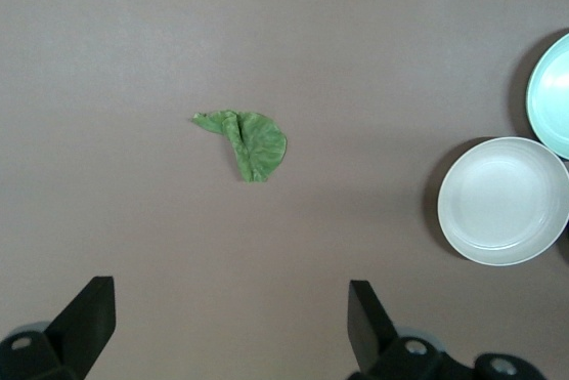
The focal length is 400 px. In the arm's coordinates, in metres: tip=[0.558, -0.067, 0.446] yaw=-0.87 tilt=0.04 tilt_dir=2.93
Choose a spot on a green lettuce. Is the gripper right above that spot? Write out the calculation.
Green lettuce: at (252, 144)
Spot straight below the gripper: (259, 158)
Offset right in the picture ≈ -0.011 m
Offset up in the picture ≈ 0.021 m
Picture right, in the arm's axes = (cos(yaw), sin(yaw)) = (cos(-0.87), sin(-0.87)) = (0.645, -0.764)
Picture up, in the arm's axes = (-sin(yaw), cos(yaw)) = (0.764, 0.645)
Move = offset right × picture right + offset up × picture up = -0.011 × (0.645, -0.764) + 0.021 × (0.764, 0.645) = (0.009, 0.022) m
Goal = tip + move = (0.558, -0.067) + (0.009, 0.022) = (0.567, -0.045) m
Distance to move = √(0.009² + 0.022²) = 0.024 m
Lined up (within 0.02 m)? 0.024 ≥ 0.02, so no
